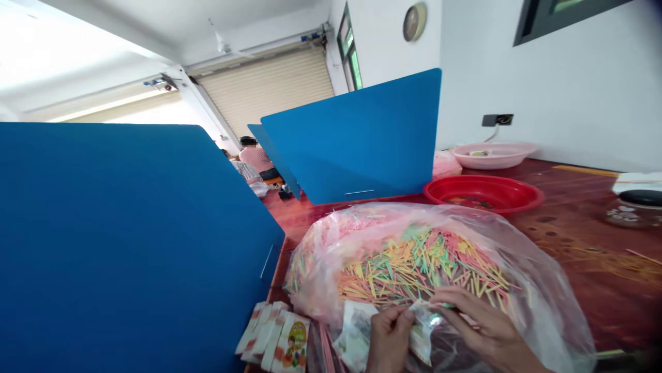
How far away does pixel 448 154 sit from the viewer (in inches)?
37.24

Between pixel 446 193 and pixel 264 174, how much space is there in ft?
7.646

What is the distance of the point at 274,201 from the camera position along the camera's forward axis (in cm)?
118.4

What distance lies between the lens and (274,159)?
0.801m

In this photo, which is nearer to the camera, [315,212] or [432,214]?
[432,214]

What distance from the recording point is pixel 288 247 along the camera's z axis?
0.659 m

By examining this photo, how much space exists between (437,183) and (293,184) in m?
0.727

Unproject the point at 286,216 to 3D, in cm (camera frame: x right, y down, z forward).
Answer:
(-21.9, 22.4, 90.3)

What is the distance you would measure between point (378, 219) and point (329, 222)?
0.574 ft

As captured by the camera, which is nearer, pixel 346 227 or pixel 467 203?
pixel 346 227

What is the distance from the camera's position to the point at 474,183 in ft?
2.199

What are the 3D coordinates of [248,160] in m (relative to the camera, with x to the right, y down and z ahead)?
(-1.063, -0.472, 2.204)

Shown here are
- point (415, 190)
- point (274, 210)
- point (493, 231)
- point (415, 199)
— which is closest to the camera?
point (493, 231)

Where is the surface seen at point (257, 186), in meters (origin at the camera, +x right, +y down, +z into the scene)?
(-0.531, 0.000, 1.245)

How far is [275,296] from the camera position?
46.2 centimetres

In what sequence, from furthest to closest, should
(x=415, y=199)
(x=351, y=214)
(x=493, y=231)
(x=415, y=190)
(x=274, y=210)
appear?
1. (x=274, y=210)
2. (x=415, y=199)
3. (x=415, y=190)
4. (x=351, y=214)
5. (x=493, y=231)

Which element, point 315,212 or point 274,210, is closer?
point 315,212

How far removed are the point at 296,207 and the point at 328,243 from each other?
0.573m

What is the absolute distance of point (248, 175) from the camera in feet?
4.516

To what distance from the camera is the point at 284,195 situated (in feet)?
3.616

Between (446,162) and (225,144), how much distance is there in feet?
19.331

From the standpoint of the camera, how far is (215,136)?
462.3 cm

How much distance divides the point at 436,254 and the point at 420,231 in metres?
0.086
